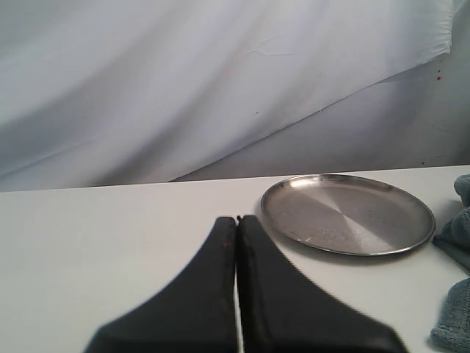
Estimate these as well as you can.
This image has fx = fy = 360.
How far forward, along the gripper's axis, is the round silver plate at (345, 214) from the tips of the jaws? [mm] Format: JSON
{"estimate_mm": 291}

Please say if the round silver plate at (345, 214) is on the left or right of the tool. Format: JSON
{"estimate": "right"}

